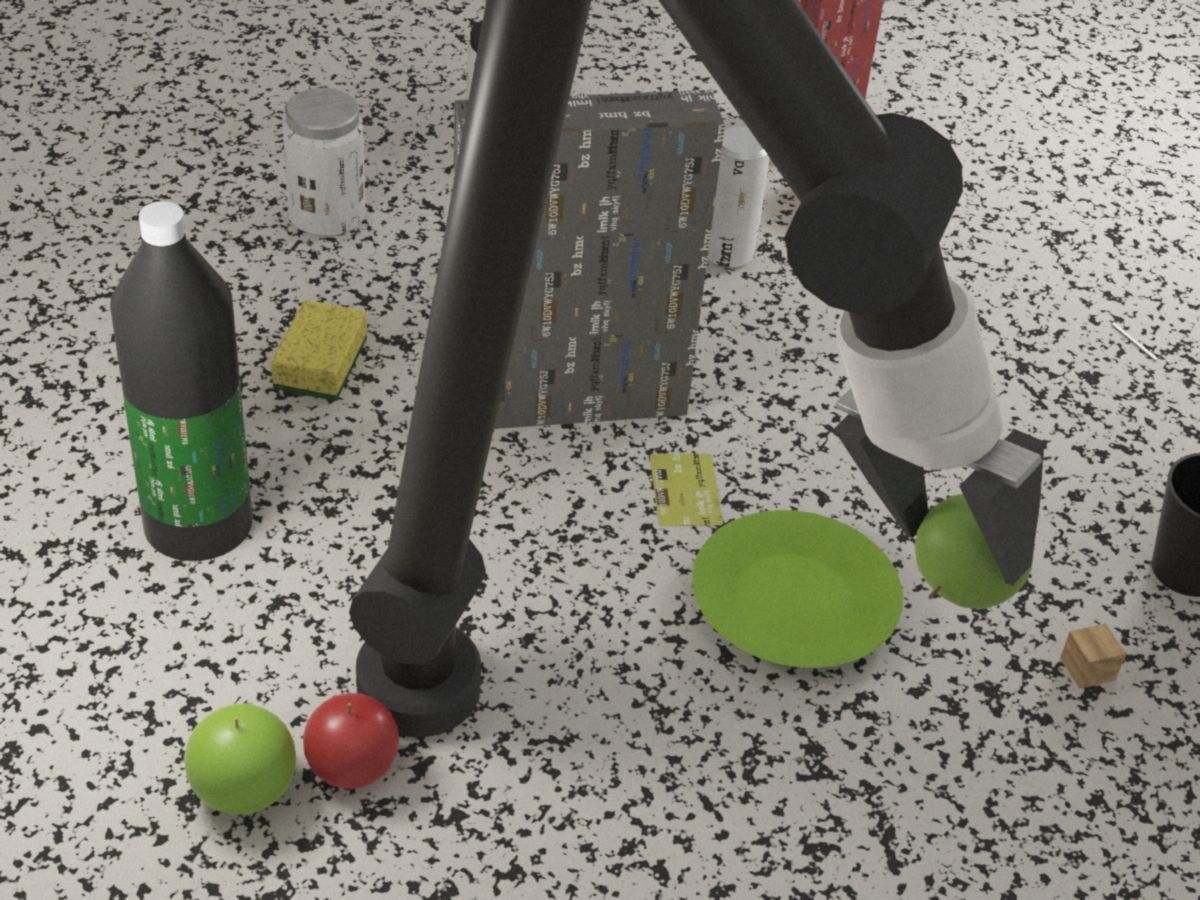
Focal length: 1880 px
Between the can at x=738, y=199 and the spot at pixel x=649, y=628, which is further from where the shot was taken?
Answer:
the can at x=738, y=199
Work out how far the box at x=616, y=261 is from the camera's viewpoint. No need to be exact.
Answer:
approx. 1.5m
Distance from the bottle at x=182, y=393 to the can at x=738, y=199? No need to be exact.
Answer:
approx. 0.6m
